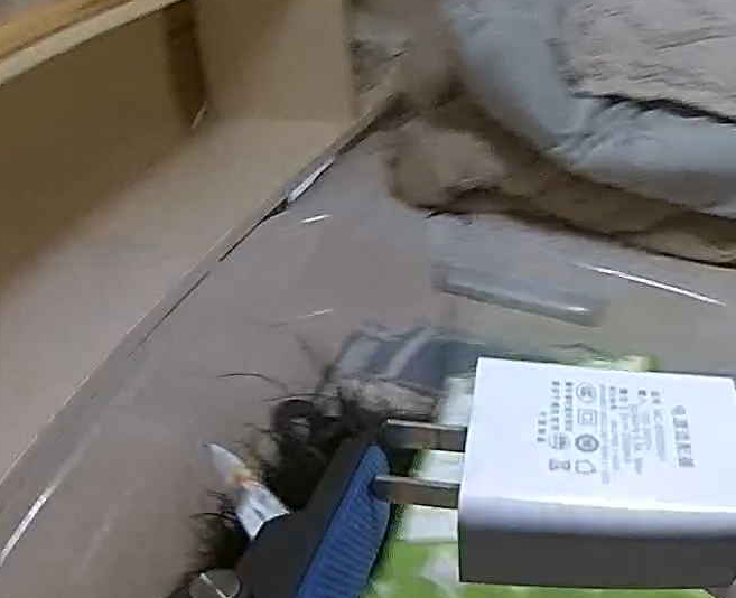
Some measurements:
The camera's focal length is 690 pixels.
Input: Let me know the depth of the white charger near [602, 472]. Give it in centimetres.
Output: 9.5 cm
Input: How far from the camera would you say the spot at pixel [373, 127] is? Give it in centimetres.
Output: 95.0 cm
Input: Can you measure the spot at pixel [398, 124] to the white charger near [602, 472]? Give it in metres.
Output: 0.900 m
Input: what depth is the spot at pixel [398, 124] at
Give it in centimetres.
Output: 95.4 cm
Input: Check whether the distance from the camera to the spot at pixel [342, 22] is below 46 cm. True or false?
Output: false
